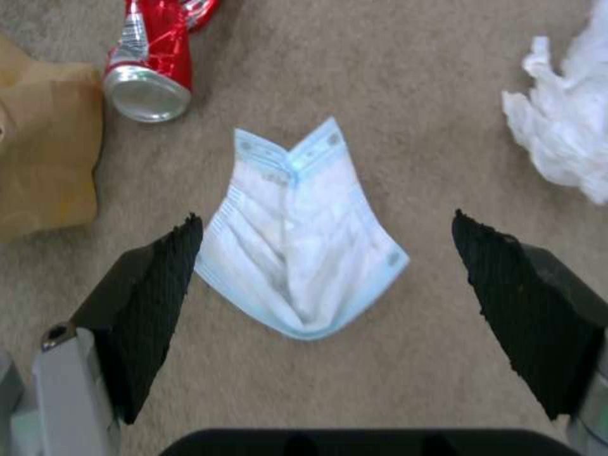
**Question:** Give an estimate of the distance between the surface at (394, 282) and the surface at (197, 303). No need to be exact. Spell it out.
**Answer:** Thirteen centimetres.

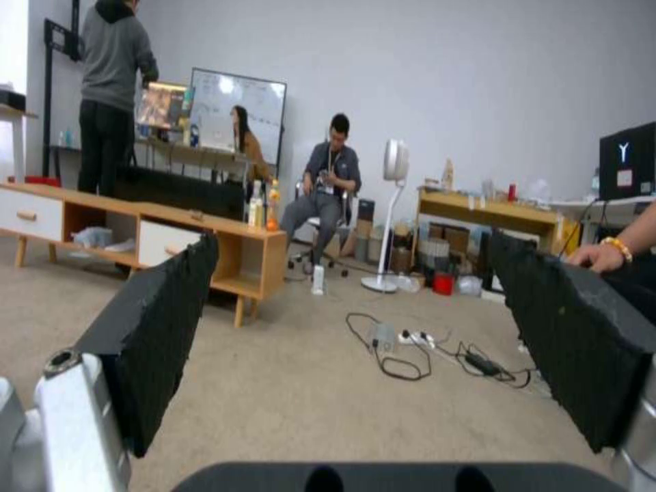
**Question:** Give an estimate of the distance between the surface at (402, 354) and the surface at (270, 74). No need to be exact. Spell it out.
**Answer:** Three hundred seventy-nine centimetres.

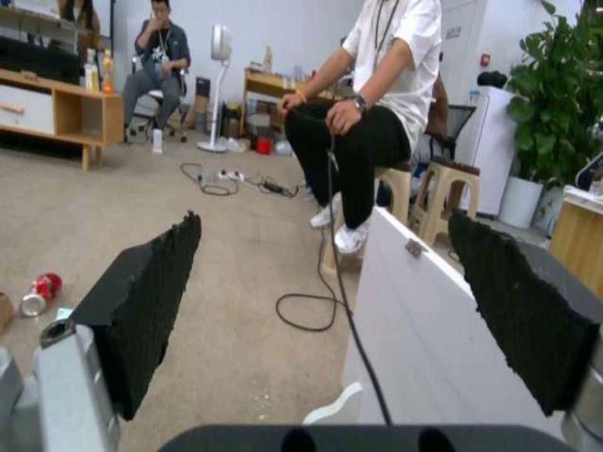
**Question:** Give an estimate of the distance between the surface at (245, 400) and the surface at (507, 386). No need to be exact. Spell it out.
**Answer:** Sixty centimetres.

